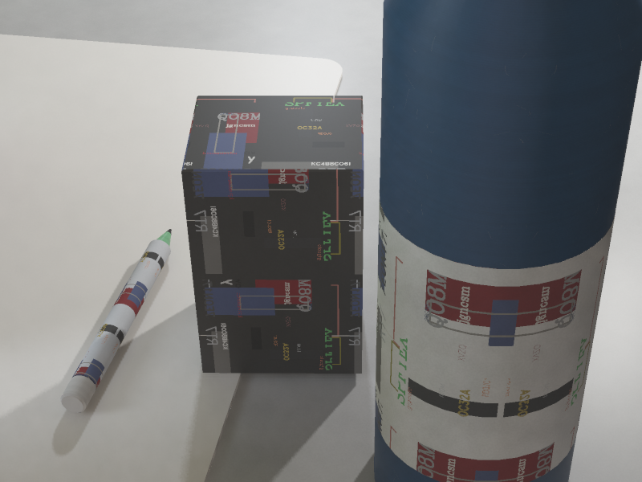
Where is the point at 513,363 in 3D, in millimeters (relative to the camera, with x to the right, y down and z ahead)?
(71, 45, 427)

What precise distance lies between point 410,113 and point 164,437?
0.770 feet

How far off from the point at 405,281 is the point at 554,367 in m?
0.066

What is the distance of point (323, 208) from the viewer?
1.686ft

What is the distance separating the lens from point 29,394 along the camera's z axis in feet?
1.864

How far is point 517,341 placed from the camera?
0.420 m

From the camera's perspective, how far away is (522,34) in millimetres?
350

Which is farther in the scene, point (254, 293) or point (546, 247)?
point (254, 293)

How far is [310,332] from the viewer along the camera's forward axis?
1.836 ft

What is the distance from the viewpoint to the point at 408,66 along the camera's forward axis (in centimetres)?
37.3

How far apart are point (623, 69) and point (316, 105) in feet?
0.669

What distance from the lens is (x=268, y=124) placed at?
0.532 meters

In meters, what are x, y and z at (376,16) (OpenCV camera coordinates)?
(0.043, -0.174, 0.894)

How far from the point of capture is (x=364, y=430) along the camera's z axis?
55.0cm

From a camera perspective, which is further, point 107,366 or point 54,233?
point 54,233

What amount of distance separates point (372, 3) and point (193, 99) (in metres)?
0.197

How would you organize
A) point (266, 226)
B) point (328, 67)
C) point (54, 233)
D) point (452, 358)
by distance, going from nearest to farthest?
point (452, 358)
point (266, 226)
point (54, 233)
point (328, 67)

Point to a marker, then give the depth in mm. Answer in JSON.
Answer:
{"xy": [115, 325], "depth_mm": 589}
